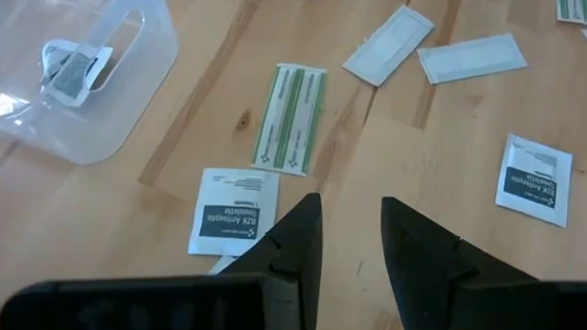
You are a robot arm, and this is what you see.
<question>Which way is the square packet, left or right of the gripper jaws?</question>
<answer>Left</answer>
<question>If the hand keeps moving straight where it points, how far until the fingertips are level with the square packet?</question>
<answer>9.7 centimeters</answer>
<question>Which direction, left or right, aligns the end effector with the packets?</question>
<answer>Right</answer>
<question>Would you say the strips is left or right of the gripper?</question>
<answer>Left</answer>
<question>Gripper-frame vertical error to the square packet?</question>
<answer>5.7 centimeters down</answer>
